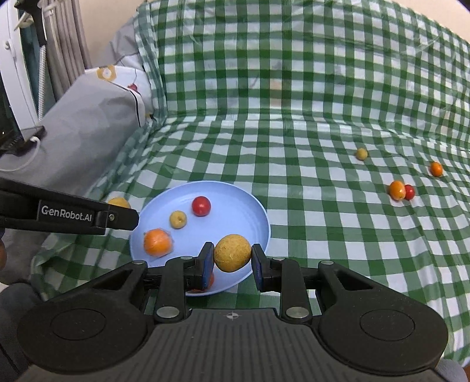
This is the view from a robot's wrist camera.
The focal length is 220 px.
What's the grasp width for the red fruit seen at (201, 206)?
3.0 cm
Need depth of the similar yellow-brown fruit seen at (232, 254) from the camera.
13.2 cm
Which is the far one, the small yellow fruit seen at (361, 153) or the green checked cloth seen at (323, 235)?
the small yellow fruit
